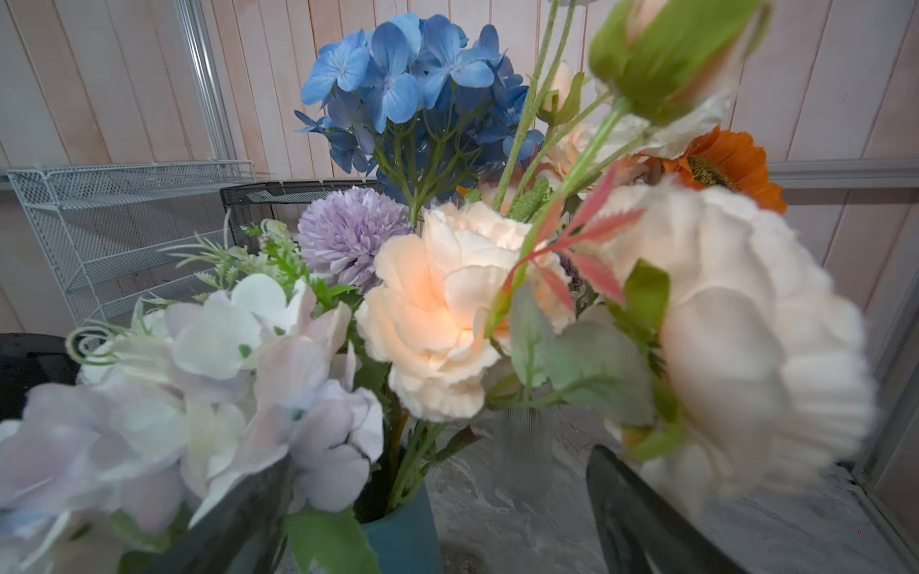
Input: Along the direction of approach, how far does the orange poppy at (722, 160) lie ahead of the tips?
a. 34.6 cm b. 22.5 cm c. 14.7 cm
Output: c
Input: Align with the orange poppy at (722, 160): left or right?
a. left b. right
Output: b
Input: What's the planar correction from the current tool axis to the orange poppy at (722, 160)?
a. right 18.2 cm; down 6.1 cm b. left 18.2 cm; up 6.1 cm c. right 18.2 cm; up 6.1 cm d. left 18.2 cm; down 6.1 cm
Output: c
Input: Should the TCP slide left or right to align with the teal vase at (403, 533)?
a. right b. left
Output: b
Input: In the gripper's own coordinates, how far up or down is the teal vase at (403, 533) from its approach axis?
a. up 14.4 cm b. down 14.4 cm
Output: b
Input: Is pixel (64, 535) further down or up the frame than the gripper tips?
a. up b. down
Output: b
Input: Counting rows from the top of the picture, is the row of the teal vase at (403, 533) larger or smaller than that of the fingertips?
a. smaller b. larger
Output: b
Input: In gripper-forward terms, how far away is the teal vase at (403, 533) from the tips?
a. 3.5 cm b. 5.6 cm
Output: b
